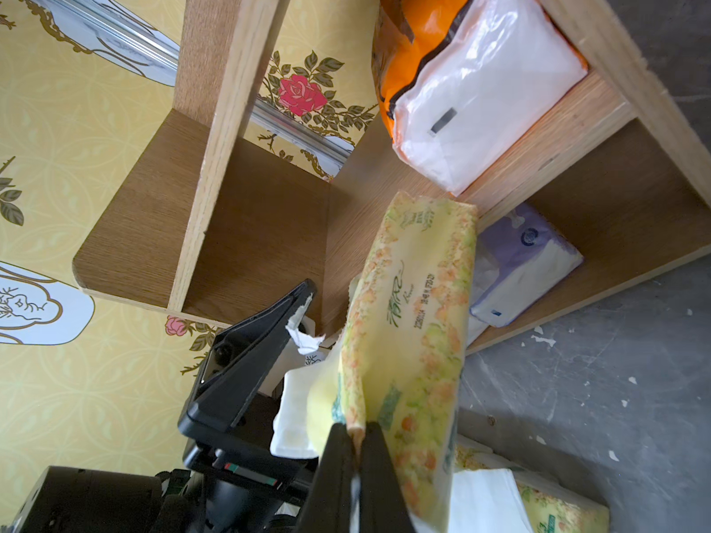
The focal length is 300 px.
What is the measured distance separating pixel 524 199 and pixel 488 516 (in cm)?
21.9

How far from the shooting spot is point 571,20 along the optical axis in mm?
109

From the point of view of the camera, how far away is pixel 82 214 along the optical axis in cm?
57.4

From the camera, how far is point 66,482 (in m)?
0.15

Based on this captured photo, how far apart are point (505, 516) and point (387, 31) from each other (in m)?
0.32

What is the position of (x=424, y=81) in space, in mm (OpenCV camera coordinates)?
(35, -88, 154)

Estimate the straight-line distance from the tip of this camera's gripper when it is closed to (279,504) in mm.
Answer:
119

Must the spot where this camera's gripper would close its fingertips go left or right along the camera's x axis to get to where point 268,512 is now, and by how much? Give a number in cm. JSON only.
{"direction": "left", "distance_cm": 5.0}

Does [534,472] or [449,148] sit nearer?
[449,148]

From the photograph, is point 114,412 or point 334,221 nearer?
point 334,221

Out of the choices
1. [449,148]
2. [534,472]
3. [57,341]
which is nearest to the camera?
[449,148]

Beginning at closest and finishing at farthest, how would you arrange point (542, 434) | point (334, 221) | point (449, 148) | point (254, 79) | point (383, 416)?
point (383, 416), point (254, 79), point (449, 148), point (542, 434), point (334, 221)

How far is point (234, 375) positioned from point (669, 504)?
0.949 ft

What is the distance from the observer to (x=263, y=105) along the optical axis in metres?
0.75

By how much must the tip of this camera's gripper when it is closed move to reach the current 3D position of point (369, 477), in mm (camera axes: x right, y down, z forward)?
(4, -5, -26)

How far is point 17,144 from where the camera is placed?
21.04 inches

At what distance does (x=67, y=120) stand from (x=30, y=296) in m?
0.32

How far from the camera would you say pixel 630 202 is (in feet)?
0.84

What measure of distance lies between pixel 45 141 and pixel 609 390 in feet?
2.97

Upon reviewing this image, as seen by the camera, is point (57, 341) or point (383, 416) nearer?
point (383, 416)

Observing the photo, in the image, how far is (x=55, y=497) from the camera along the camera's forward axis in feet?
0.49

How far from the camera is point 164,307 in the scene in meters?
0.26

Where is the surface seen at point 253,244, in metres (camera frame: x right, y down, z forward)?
(-0.121, -0.024, 0.354)

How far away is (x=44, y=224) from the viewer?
544 mm

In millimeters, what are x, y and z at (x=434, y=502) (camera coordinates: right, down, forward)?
(22, 62, 84)

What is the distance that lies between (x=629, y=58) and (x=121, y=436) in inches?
32.12

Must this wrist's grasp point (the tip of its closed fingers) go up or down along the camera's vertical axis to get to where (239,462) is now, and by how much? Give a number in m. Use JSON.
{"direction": "down", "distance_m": 0.044}
